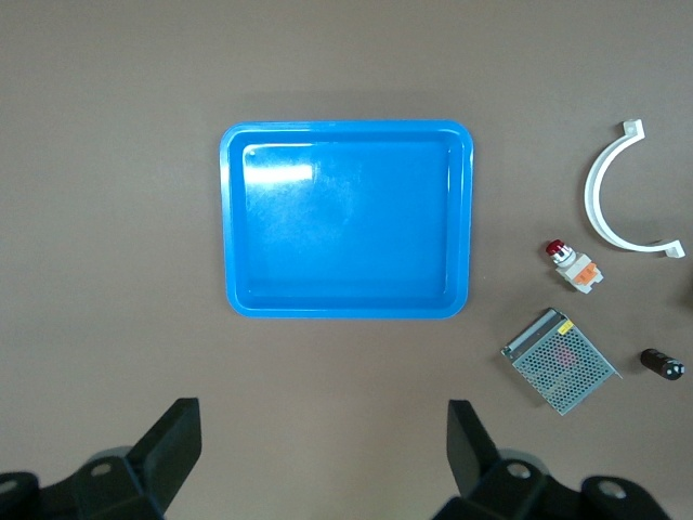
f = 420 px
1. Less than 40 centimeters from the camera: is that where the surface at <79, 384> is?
No.
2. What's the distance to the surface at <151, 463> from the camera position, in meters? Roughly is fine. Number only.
0.12
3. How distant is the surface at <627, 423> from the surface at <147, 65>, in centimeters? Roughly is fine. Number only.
86
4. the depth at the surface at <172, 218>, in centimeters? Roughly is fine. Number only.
60
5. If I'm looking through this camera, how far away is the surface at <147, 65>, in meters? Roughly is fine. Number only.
0.56
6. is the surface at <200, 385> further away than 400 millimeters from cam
Yes.
